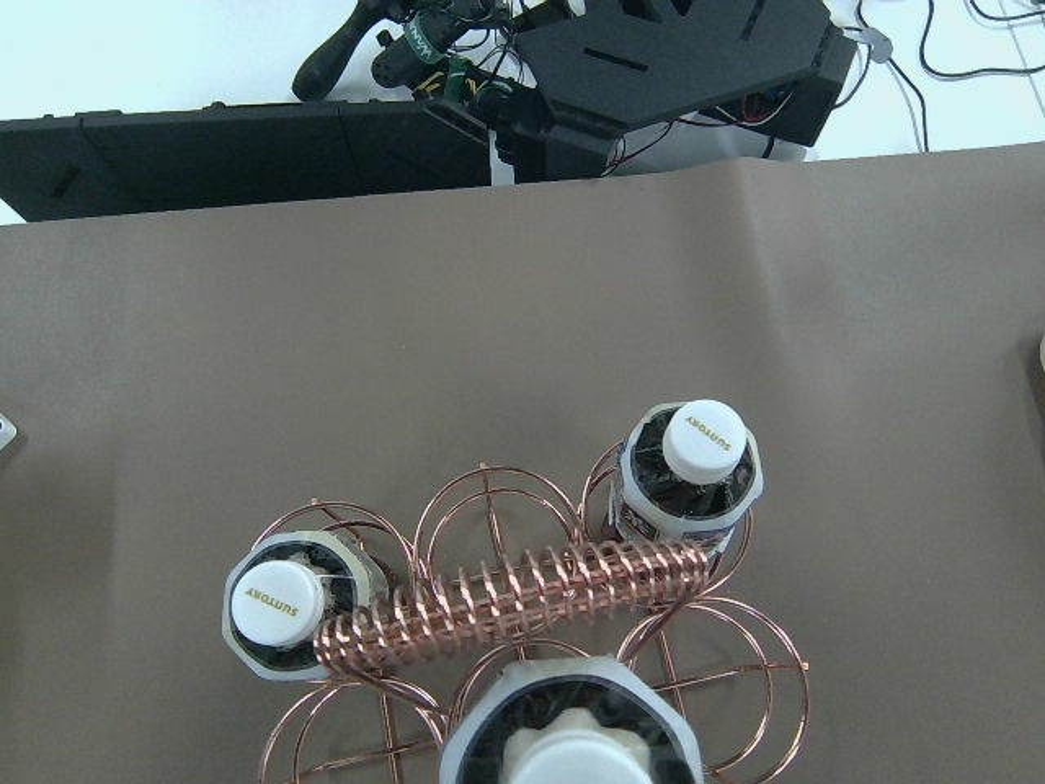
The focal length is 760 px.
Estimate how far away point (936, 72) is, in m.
0.74
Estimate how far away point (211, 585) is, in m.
0.48
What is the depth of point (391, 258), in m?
0.56
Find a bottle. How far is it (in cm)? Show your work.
Location: (688, 477)
Endpoints: (617, 459), (762, 487)
Apparent size = √((762 − 617)² + (487 − 459)²) = 148 px
Physical size ≈ 6.2 cm
Depth = focal length × physical size ÷ apparent size = 760 × 6.2 ÷ 148 = 31.8 cm
